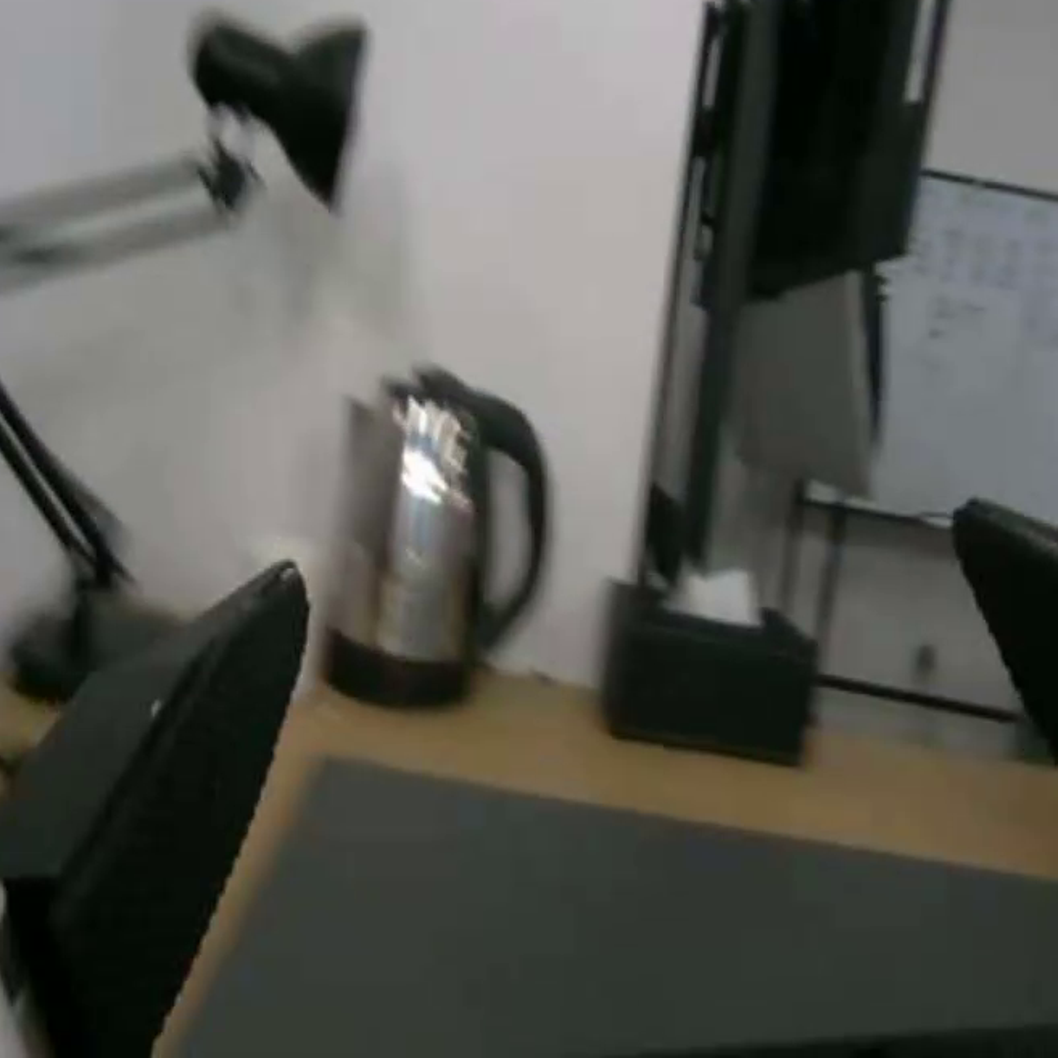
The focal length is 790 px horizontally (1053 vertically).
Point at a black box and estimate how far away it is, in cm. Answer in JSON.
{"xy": [691, 681], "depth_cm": 76.0}
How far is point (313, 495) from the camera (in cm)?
87.4
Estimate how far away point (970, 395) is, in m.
2.64
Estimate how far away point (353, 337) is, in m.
0.86
